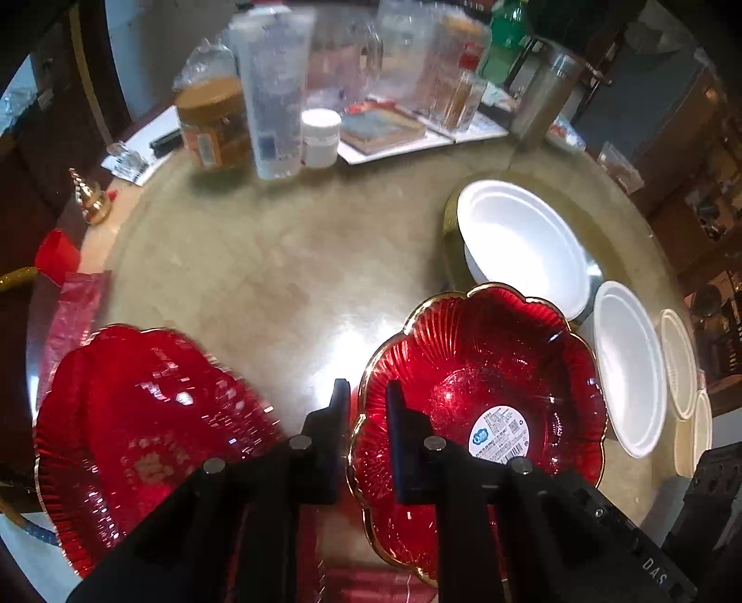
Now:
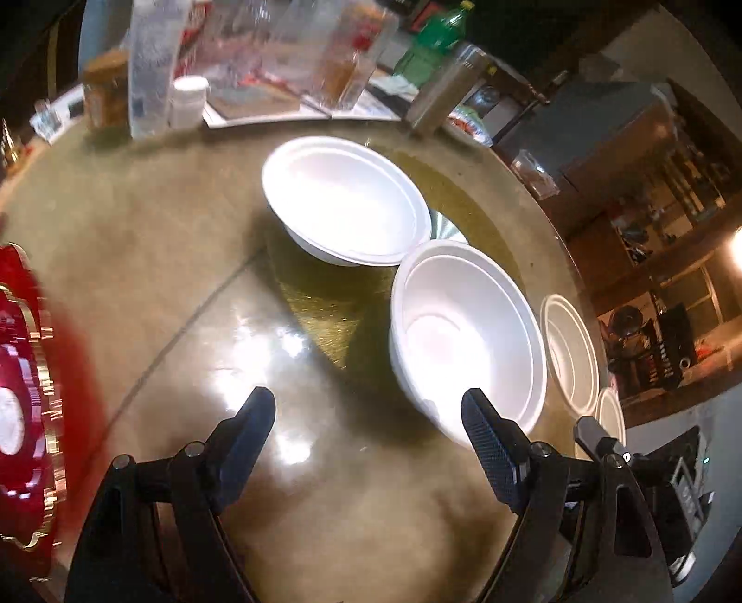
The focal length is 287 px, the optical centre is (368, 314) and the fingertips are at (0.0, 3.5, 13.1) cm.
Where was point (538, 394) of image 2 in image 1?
[659, 414]
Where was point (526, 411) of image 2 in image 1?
[651, 430]
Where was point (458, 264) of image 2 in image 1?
[610, 300]
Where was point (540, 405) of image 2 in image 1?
[661, 423]
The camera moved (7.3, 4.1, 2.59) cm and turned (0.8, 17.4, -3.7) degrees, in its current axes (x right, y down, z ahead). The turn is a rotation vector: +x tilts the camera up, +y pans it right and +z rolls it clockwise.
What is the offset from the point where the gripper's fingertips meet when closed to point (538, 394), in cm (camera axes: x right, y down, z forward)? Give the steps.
Match in image 1: (659, 414)
Lens distortion: too large to triangulate
Estimated depth ≈ 17.9 cm
Right of the camera ≈ 12.6 cm
Down from the camera ≈ 5.9 cm
Offset = (right, down, depth) − fingertips = (12.6, 5.9, 17.9) − (0.0, 3.5, 13.1) = (12.6, 2.4, 4.8) cm
Between the fingers? no
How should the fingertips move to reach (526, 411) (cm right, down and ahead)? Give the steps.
Match in image 1: (651, 430)
Lens distortion: too large to triangulate
Estimated depth ≈ 17.3 cm
Right of the camera ≈ 11.3 cm
Down from the camera ≈ 6.9 cm
Offset = (right, down, depth) − fingertips = (11.3, 6.9, 17.3) − (0.0, 3.5, 13.1) = (11.3, 3.4, 4.2) cm
Between the fingers? no
